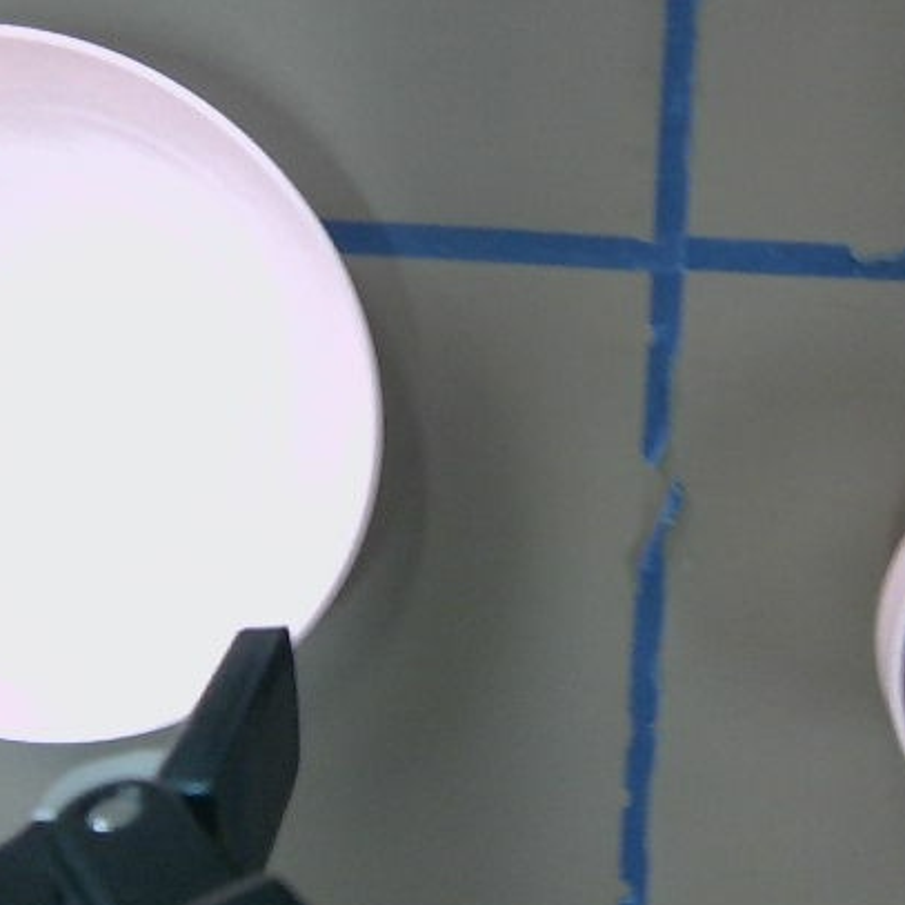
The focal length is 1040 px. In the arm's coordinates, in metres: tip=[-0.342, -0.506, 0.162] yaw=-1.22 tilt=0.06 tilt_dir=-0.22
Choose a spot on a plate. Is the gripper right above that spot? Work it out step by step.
Plate: at (90, 372)
Going straight down, the gripper lands at: (561, 445)
Error right in the image ≈ -0.140 m
Error up in the image ≈ 0.026 m
Image right, in the arm's axes = (cos(yaw), sin(yaw)) = (cos(-1.22), sin(-1.22)) = (0.344, -0.939)
Image up, in the arm's axes = (-sin(yaw), cos(yaw)) = (0.939, 0.344)
Move = error right · image right + error up · image up = -0.140 · (0.344, -0.939) + 0.026 · (0.939, 0.344) = (-0.024, 0.140) m
Goal = tip + move = (-0.342, -0.506) + (-0.024, 0.140) = (-0.366, -0.366) m
Length of the move = √((-0.024)² + 0.140²) = 0.142 m
Lined up (within 0.02 m)? 0.142 ≥ 0.02, so no
